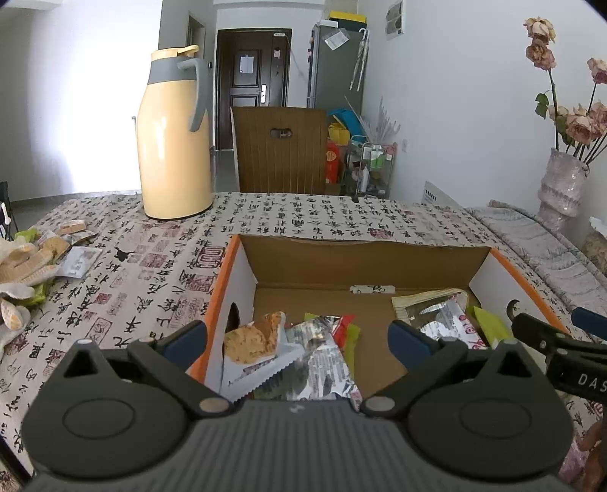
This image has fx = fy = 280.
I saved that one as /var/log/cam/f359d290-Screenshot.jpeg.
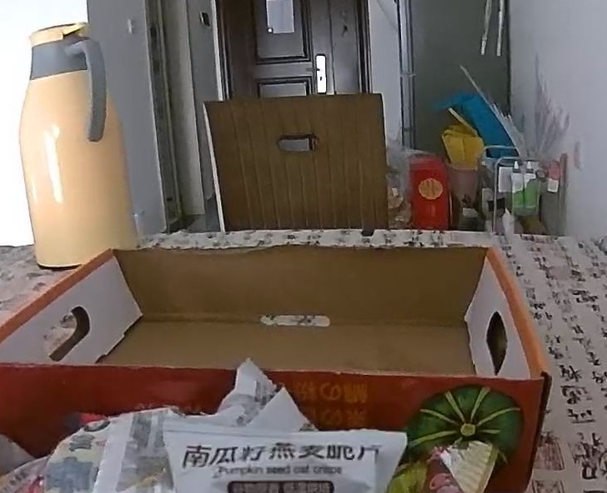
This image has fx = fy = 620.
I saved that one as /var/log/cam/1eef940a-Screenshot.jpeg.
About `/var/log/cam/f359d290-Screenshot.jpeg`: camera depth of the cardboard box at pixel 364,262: 319 mm.
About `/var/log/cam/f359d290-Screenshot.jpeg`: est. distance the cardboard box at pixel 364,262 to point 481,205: 1000 mm.
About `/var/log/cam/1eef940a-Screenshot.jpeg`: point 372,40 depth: 4783 mm.
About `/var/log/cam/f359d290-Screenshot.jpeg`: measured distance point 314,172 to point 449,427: 1184 mm.
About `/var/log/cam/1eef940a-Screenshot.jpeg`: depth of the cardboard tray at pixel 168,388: 304 mm.
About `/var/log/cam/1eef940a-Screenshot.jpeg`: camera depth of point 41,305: 421 mm.
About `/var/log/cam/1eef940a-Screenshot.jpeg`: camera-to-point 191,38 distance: 4276 mm.
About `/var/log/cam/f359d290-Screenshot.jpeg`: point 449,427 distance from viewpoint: 46 mm.
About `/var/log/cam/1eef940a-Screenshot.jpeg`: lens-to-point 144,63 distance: 3524 mm.
